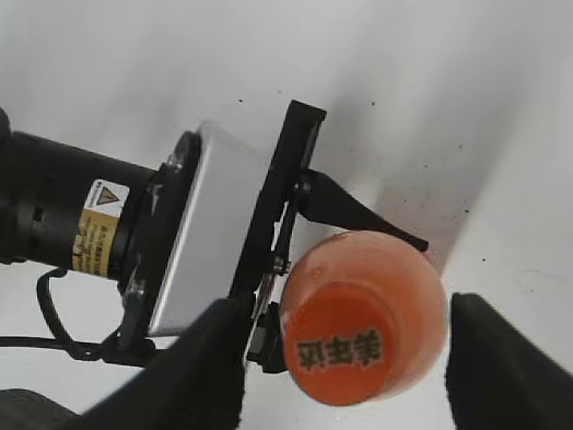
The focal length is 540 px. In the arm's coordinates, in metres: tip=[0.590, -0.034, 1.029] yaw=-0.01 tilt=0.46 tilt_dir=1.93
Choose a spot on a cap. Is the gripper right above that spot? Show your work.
Cap: at (338, 355)
Where the gripper would land: (352, 330)
Error right in the image ≈ -0.004 m
Error up in the image ≈ -0.006 m
Image right, in the arm's axes = (cos(yaw), sin(yaw)) = (cos(-0.01), sin(-0.01)) = (1.000, -0.010)
Image up, in the arm's axes = (-sin(yaw), cos(yaw)) = (0.010, 1.000)
Move = error right × image right + error up × image up = -0.004 × (1.000, -0.010) + (-0.006) × (0.010, 1.000) = (-0.004, -0.006) m
Target = tip + move = (0.590, -0.034) + (-0.004, -0.006) = (0.586, -0.040) m
Distance to move = √((-0.004)² + (-0.006)²) = 0.007 m
Lined up (within 0.02 m)? 0.007 < 0.02, so yes
